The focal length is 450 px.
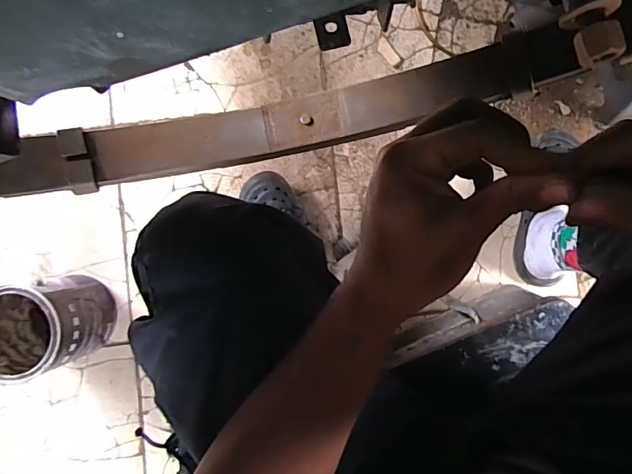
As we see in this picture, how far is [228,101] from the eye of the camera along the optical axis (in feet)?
2.758

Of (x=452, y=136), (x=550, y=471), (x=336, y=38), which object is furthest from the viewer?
(x=550, y=471)

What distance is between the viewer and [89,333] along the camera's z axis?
780 mm

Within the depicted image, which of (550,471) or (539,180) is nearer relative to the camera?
(539,180)

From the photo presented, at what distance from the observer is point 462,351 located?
56.1cm

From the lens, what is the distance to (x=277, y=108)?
0.580 meters

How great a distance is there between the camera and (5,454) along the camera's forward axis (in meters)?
0.855

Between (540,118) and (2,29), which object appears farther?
(540,118)

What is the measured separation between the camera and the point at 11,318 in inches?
30.94

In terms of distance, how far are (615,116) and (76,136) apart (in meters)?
0.826

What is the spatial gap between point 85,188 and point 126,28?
1.477 ft

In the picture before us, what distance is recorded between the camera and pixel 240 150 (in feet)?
1.886

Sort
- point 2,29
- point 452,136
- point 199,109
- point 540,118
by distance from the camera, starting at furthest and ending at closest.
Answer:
point 199,109, point 540,118, point 452,136, point 2,29

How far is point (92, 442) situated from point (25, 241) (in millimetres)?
381

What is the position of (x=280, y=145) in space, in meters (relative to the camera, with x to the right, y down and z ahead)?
(-0.041, -0.117, 0.574)

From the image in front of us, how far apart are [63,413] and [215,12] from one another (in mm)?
922

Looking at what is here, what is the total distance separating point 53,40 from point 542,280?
74.8 centimetres

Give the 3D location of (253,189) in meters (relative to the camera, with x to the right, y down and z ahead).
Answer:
(-0.101, -0.084, 0.797)

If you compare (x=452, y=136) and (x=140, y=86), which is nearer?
(x=452, y=136)

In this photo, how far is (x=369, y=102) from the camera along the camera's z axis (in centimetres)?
56.0

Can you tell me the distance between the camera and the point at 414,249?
22.6 centimetres

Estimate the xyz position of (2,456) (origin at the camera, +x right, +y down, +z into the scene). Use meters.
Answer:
(-0.517, 0.366, 0.855)

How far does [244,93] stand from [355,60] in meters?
0.214
